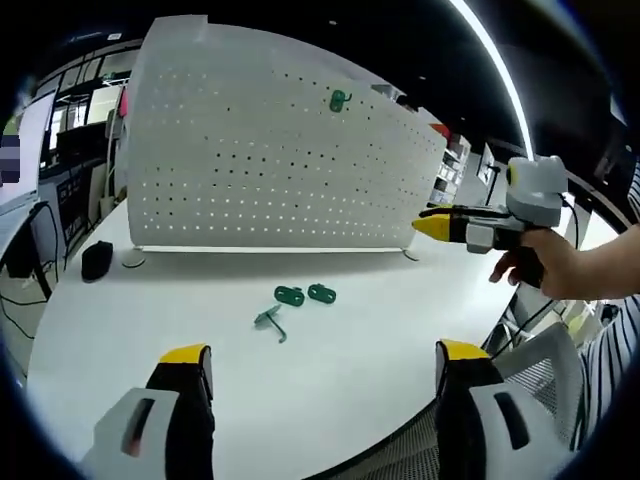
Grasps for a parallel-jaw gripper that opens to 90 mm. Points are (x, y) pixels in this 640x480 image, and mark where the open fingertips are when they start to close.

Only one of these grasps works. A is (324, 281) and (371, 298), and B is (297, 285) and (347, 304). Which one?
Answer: B

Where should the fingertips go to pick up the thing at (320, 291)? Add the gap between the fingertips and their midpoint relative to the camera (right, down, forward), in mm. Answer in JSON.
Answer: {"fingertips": [[301, 290], [340, 302]], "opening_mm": 65, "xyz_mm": [-1, 79, 328]}

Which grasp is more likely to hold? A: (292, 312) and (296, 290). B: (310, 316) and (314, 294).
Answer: A

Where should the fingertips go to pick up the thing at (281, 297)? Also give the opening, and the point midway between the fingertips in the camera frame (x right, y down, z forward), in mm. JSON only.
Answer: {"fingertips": [[266, 293], [310, 305]], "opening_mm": 67, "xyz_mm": [-49, 78, 302]}

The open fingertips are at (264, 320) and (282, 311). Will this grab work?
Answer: No

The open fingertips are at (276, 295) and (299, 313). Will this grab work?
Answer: No

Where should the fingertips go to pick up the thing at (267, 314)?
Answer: [[263, 310], [283, 321]]

